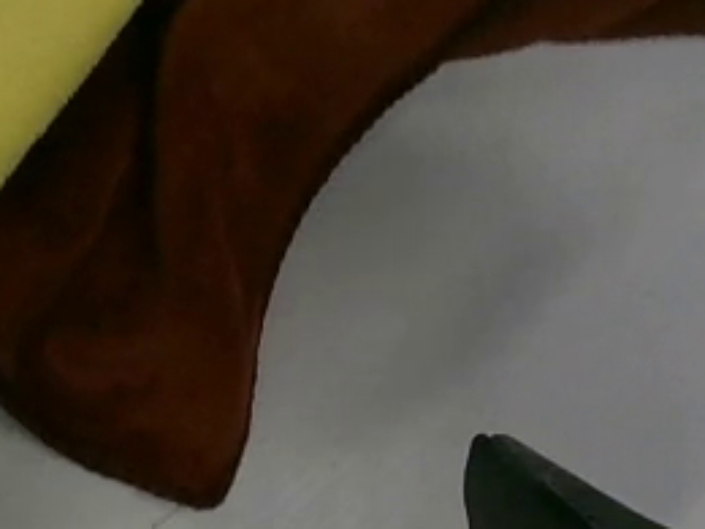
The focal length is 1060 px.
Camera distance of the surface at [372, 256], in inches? Estimated at 12 in.
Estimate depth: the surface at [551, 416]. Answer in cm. It's roughly 32 cm from the lens.
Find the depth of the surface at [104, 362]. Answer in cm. I'd say 24 cm.
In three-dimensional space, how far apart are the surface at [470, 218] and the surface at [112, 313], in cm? I'd say 12 cm.
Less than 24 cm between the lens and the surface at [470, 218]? No
